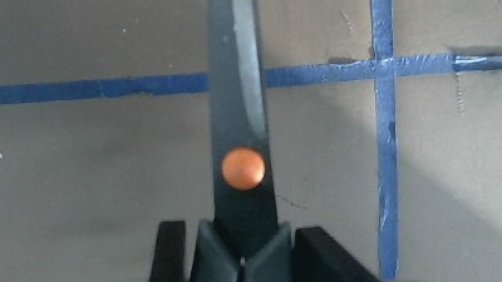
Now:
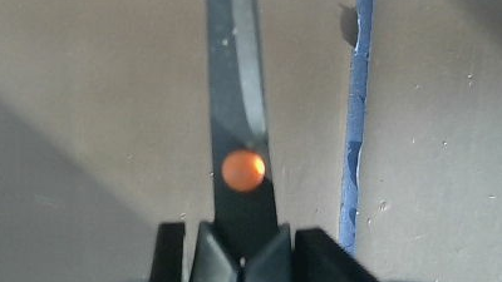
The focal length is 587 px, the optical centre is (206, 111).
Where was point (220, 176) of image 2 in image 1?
moved
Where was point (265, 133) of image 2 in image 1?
moved
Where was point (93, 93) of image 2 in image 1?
out of view
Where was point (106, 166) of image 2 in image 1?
out of view
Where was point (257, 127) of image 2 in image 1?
moved
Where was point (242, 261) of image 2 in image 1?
moved
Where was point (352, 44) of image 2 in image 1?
out of view
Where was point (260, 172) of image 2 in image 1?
moved
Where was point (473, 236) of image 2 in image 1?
out of view
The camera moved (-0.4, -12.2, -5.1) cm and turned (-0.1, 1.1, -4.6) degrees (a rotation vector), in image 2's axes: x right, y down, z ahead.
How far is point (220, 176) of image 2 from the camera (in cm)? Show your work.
Same point in image 1: it moved, so can't triangulate
Depth ≈ 14.1 cm
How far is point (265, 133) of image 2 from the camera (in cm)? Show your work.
Same point in image 1: it moved, so can't triangulate
Depth ≈ 13.9 cm
